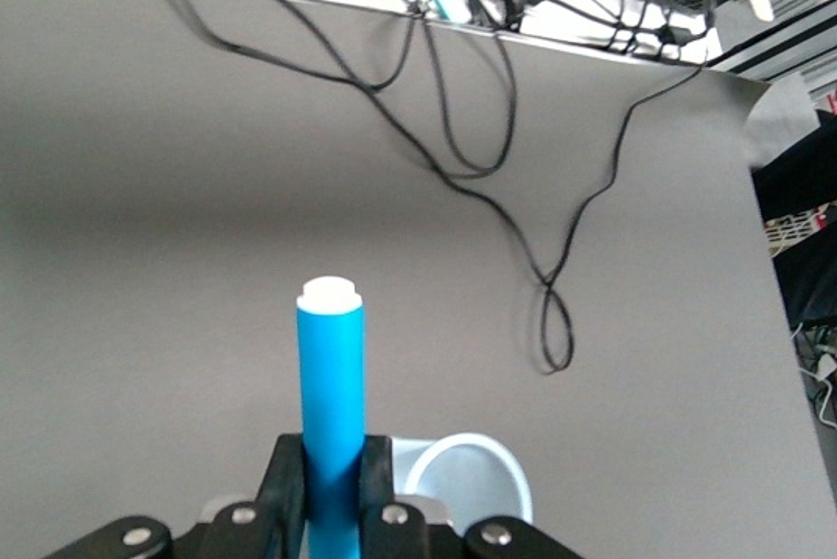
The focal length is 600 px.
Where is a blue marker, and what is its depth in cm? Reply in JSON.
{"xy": [330, 304], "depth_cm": 13.6}
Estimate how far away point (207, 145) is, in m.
0.419
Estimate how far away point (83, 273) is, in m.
0.365
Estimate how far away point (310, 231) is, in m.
0.440
